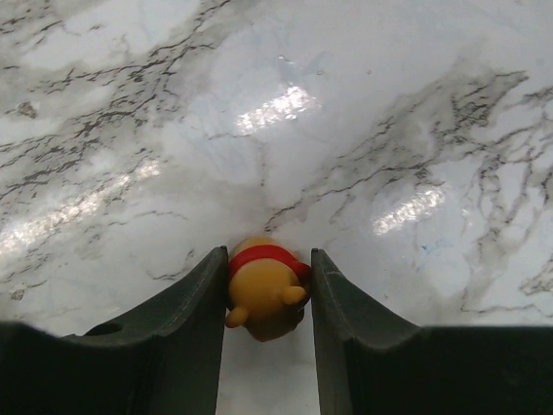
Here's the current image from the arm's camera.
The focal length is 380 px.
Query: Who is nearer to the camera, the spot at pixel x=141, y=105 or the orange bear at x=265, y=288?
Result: When the spot at pixel x=141, y=105 and the orange bear at x=265, y=288 are compared by distance to the camera, the closer is the orange bear at x=265, y=288.
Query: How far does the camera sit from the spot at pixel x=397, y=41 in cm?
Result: In this image, the depth of the spot at pixel x=397, y=41 is roughly 16.1 cm.
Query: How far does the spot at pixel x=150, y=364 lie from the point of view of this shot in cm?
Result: In camera coordinates, the spot at pixel x=150, y=364 has a depth of 6.3 cm.
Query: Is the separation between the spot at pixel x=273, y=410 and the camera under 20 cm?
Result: yes
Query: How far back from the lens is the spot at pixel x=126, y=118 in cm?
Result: The camera is separated from the spot at pixel x=126, y=118 by 14.9 cm.
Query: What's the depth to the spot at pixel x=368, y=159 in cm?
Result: The camera's distance to the spot at pixel x=368, y=159 comes out to 16.3 cm.
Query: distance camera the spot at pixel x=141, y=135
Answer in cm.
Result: The camera sees the spot at pixel x=141, y=135 at a depth of 15.0 cm.
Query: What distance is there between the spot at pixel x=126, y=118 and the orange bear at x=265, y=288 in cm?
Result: The spot at pixel x=126, y=118 and the orange bear at x=265, y=288 sit about 8.6 cm from each other.
